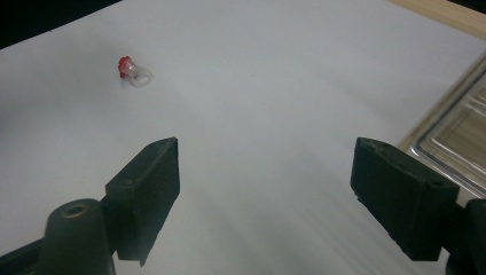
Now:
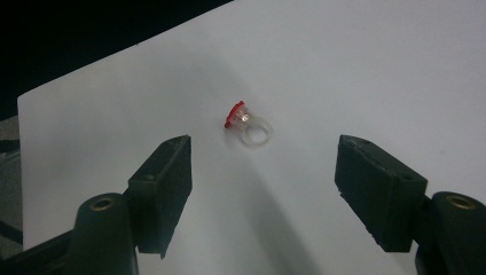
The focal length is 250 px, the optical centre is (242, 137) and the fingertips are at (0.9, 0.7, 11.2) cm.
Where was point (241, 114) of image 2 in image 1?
[128, 64]
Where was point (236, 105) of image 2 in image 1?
[123, 58]
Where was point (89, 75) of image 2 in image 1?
[9, 56]
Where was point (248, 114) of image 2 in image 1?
[134, 65]
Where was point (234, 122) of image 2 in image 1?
[124, 70]
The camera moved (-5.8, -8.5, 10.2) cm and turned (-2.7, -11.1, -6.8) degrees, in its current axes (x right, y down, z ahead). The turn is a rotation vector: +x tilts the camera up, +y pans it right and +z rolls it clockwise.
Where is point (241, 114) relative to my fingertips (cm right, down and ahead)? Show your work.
Match in image 1: (128, 64)
Lens distortion: small
Corrected for the turn = (128, 64) rotated by (2.7, 11.1, 6.8) degrees = (190, 46)
Disparity in y = 46 - 114 = -68 px
Pixels from centre = 46 - 137 = -91 px
Depth = (focal length × move down - pixels from centre × move ahead) / disparity = (250 × (-8.5) - (-91) × 10.2) / (-68) = (-2125 - (-928.2)) / (-68) = -1196.8 / (-68) = 17.6 cm
Right of the camera = (x - centre x) × depth / focal length = (241 - 242) × 17.6 / 250 = -0.1 cm
Down from the camera = (y - centre y) × depth / focal length = (114 - 137) × 17.6 / 250 = -1.6 cm
Offset = (right, down, depth) - fingertips = (-0.1, -1.6, 17.6) - (0.9, 0.7, 11.2) = (-1.0, -2.3, 6.4) cm
Between the fingers? no
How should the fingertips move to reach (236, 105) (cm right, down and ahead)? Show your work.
Match in image 1: (123, 58)
Lens distortion: small
Corrected for the turn = (123, 58) rotated by (2.7, 11.1, 6.8) degrees = (187, 40)
Disparity in y = 40 - 105 = -65 px
Pixels from centre = 40 - 137 = -97 px
Depth = (focal length × move down - pixels from centre × move ahead) / disparity = (250 × (-8.5) - (-97) × 10.2) / (-65) = (-2125 - (-989.4)) / (-65) = -1135.6 / (-65) = 17.5 cm
Right of the camera = (x - centre x) × depth / focal length = (236 - 242) × 17.5 / 250 = -0.4 cm
Down from the camera = (y - centre y) × depth / focal length = (105 - 137) × 17.5 / 250 = -2.2 cm
Offset = (right, down, depth) - fingertips = (-0.4, -2.2, 17.5) - (0.9, 0.7, 11.2) = (-1.3, -2.9, 6.3) cm
Between the fingers? no
